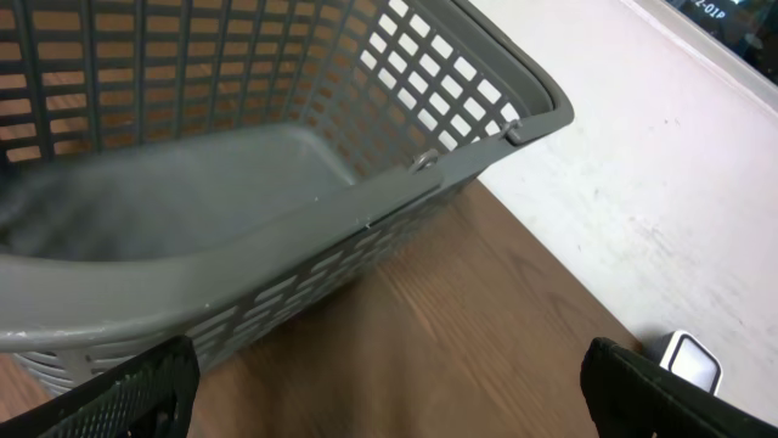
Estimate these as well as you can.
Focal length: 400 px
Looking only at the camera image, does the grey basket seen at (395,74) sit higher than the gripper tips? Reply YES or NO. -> YES
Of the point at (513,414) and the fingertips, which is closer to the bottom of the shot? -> The point at (513,414)
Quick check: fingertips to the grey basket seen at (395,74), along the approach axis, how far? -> Approximately 40.1 cm
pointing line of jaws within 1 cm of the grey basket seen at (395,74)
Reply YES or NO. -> NO
